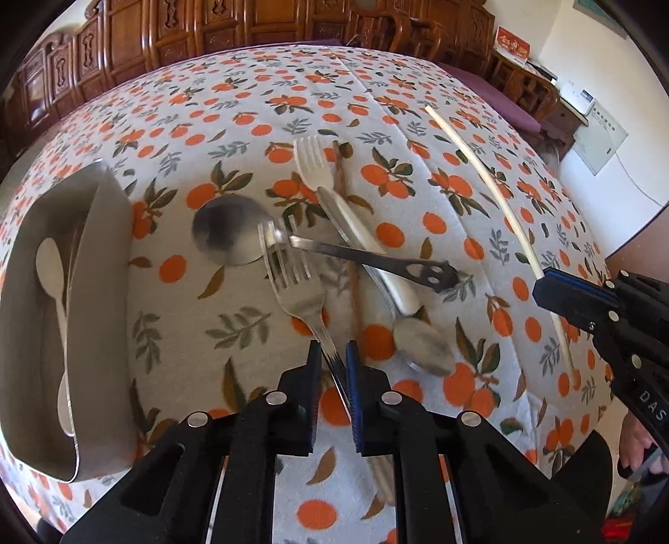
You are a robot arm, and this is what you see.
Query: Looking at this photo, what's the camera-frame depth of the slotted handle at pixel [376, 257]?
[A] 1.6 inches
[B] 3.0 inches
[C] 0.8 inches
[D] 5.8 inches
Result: [D]
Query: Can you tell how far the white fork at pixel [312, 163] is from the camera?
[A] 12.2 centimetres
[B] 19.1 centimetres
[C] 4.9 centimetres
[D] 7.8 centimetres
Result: [B]
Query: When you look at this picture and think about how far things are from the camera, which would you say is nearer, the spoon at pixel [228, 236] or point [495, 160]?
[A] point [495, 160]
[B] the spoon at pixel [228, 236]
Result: [B]
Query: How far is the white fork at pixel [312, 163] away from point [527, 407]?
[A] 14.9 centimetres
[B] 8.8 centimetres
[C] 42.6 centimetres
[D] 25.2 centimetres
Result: [D]
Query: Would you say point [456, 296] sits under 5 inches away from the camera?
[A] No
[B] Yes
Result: [A]
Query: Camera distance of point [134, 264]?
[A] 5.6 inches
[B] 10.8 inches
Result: [A]
